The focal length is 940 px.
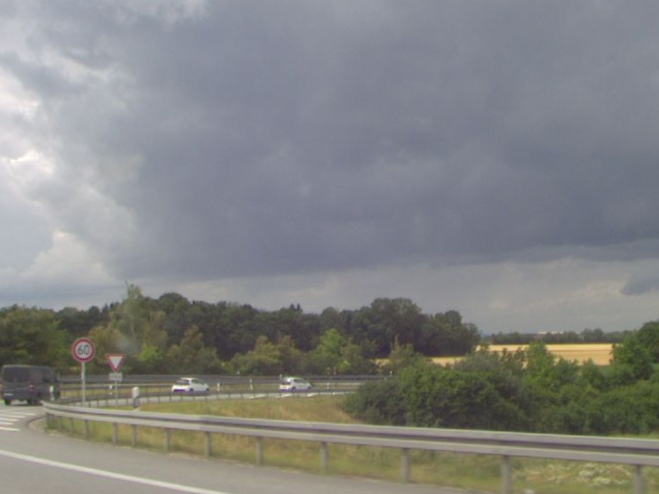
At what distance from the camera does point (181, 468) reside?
16.0 metres

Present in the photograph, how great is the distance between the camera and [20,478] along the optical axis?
13.9 meters

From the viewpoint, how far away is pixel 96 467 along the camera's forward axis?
15.8 m

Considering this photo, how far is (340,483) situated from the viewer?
1344 centimetres

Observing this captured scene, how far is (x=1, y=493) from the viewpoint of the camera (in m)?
11.9

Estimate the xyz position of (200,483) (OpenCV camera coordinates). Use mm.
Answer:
(-1884, 3320, 13441)

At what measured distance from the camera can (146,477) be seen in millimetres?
14297

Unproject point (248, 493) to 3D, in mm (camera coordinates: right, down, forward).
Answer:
(-1070, 3130, 12150)

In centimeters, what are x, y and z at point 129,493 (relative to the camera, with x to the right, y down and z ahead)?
(-262, 310, 1202)

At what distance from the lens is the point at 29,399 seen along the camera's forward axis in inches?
2137

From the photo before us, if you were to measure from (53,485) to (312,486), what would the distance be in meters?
3.64

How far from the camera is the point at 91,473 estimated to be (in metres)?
14.8

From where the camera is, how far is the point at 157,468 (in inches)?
622
